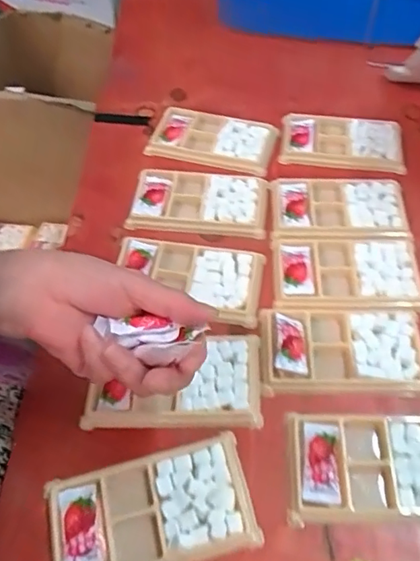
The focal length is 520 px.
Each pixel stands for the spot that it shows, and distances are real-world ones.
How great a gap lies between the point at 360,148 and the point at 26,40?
1.38m

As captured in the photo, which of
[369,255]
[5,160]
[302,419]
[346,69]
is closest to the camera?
[302,419]

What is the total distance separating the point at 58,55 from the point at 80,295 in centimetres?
148.7

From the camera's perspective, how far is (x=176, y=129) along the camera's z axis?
23.80 inches

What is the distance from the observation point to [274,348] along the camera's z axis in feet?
1.39

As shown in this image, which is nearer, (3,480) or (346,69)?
(3,480)

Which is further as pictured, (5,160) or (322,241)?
(5,160)

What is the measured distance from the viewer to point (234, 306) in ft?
1.48

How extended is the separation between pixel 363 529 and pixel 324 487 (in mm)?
37

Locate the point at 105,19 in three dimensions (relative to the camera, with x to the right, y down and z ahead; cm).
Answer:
(-29.5, -74.1, 148.9)

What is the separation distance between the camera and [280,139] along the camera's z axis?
593mm

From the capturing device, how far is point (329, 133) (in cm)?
59.8

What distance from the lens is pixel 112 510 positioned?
1.182 feet

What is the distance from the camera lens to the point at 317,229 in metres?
0.50

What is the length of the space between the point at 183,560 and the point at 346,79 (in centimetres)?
62.8

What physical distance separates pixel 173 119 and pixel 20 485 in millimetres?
415

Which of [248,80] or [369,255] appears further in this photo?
[248,80]

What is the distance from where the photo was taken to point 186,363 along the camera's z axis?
0.30 m

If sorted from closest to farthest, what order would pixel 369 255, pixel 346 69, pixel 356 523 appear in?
pixel 356 523, pixel 369 255, pixel 346 69

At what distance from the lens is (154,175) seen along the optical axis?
55.1cm

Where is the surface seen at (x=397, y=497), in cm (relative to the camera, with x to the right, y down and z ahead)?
(13.2, 15.3, 35.6)

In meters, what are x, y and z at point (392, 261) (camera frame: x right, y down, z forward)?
(0.172, -0.017, 0.477)

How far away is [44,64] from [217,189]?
1.32 metres
